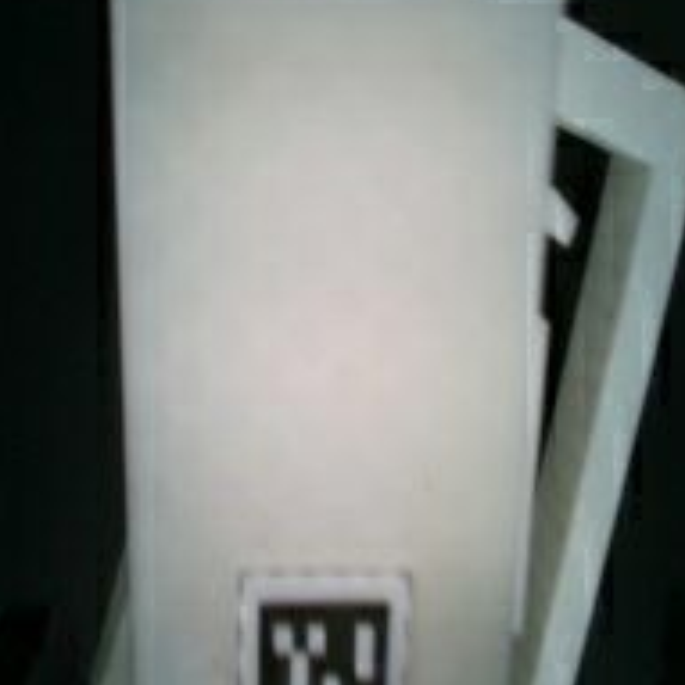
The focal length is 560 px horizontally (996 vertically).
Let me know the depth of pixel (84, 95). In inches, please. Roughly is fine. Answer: Estimated at 9 inches.
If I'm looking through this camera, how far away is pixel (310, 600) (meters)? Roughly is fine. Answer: Roughly 0.08 meters from the viewpoint.
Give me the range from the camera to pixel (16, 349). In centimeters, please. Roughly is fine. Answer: It's roughly 24 centimeters from the lens.
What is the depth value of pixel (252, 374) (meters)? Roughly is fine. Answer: Roughly 0.08 meters from the viewpoint.
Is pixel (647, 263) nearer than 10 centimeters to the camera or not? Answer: No.
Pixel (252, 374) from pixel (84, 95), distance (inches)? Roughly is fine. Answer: Roughly 7 inches.
